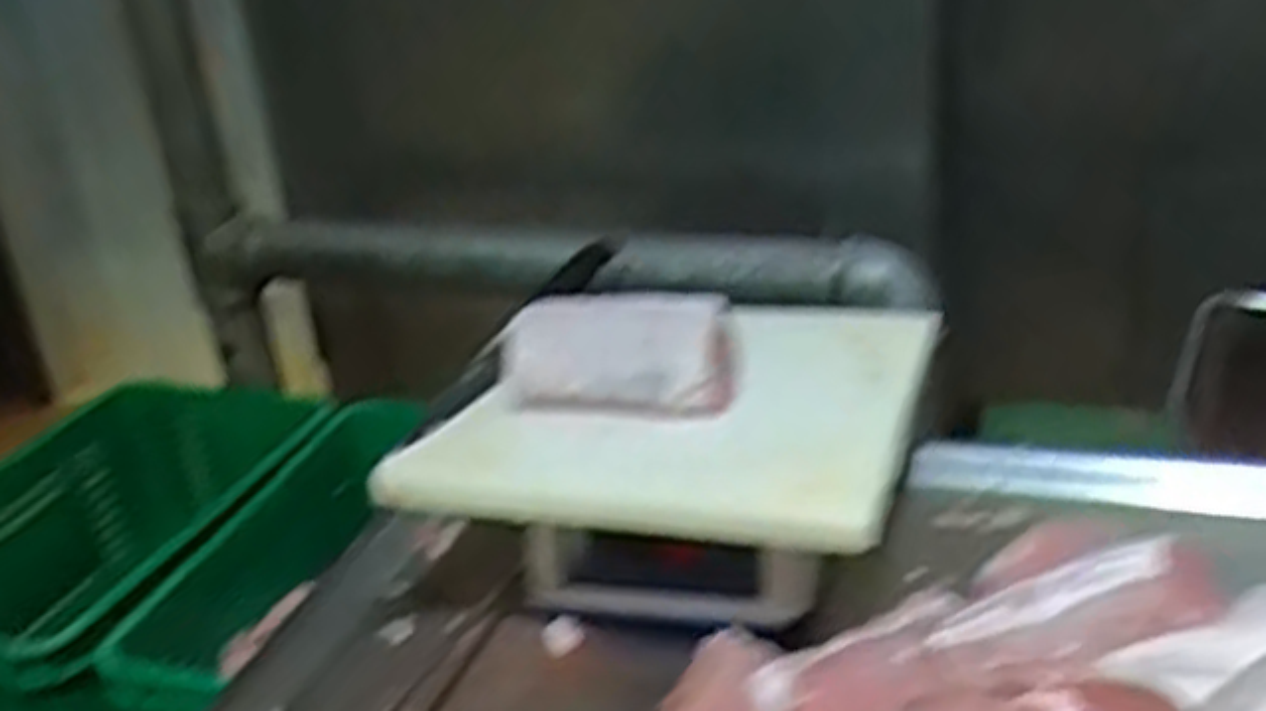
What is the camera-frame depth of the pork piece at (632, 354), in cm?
104.2
